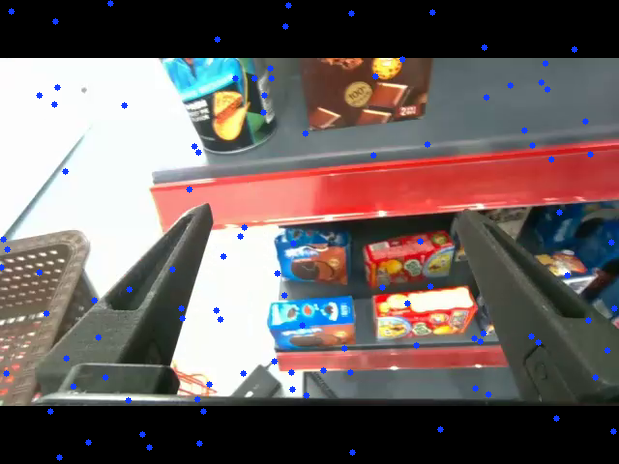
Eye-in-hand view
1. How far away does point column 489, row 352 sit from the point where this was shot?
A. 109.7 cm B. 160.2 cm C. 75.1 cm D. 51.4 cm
D
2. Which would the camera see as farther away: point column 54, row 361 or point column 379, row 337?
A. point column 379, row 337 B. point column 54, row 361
A
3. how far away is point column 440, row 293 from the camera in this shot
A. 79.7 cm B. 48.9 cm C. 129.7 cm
B
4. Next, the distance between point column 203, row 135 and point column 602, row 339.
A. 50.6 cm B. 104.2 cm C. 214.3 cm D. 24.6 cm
D
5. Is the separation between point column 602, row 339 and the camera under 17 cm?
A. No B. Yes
B
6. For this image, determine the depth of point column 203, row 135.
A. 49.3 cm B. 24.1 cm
B
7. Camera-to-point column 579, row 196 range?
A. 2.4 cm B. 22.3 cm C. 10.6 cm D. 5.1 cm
B
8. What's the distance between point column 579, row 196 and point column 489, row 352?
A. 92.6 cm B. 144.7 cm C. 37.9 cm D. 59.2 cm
C
